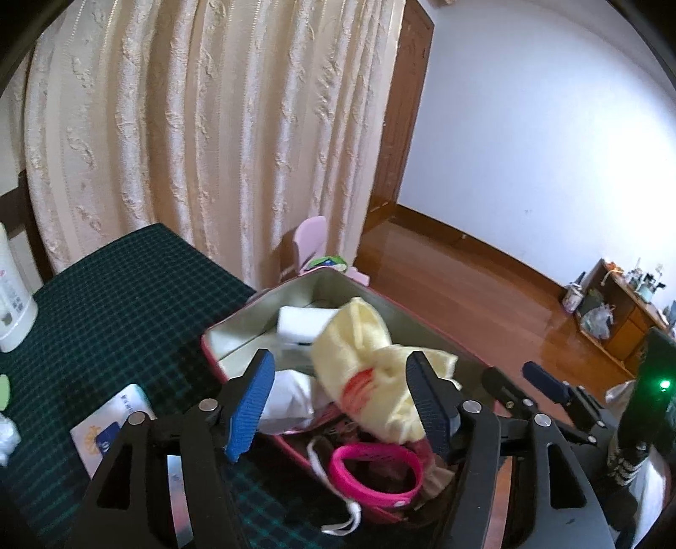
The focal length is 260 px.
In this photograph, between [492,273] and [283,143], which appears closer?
[283,143]

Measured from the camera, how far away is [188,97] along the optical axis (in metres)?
0.417

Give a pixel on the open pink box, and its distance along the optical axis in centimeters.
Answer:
[237, 325], 24.3 centimeters

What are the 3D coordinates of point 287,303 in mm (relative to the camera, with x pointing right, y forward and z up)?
(-59, 302, -20)

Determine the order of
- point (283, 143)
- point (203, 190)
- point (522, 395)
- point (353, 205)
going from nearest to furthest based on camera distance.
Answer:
point (522, 395)
point (203, 190)
point (283, 143)
point (353, 205)

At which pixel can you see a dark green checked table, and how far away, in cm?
(118,287), 29.5 cm

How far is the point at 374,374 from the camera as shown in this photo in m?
0.165

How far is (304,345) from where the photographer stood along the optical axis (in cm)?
27.0

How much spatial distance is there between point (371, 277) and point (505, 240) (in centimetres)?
140.4

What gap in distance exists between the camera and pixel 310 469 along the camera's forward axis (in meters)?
0.142

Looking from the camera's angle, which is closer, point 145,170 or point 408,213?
point 145,170

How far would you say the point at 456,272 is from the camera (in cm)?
197.2

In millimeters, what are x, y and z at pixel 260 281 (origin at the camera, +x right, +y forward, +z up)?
(-335, 1079, 18)

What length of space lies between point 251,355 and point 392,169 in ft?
6.985

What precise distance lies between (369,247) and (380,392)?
1912mm

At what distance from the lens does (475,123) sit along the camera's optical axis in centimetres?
166.8

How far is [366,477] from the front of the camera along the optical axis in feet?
0.490

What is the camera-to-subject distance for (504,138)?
159.6cm

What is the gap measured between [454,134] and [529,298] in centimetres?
158.8
